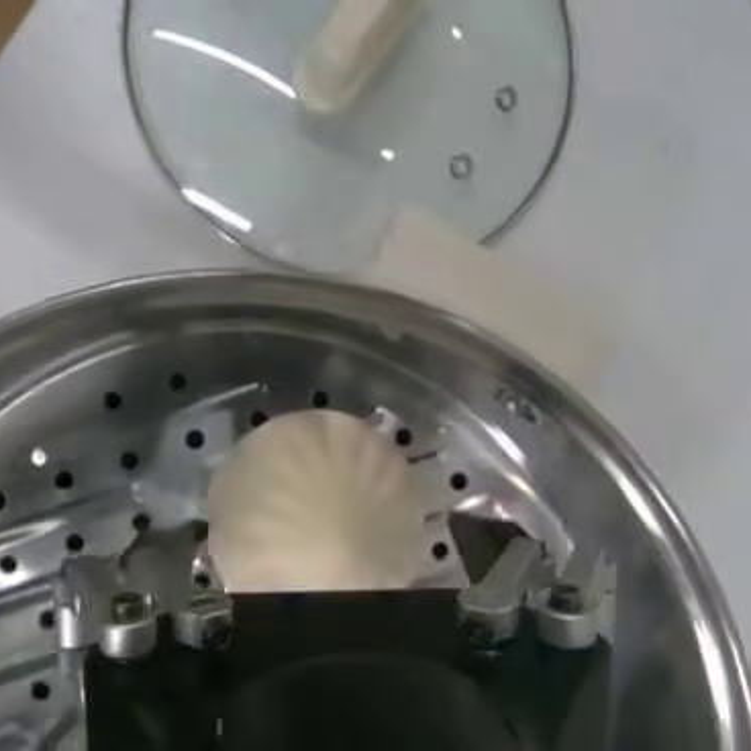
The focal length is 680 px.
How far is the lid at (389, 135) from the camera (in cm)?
42.9
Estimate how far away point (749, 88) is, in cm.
45.6
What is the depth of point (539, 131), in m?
0.430
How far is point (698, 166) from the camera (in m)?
0.447
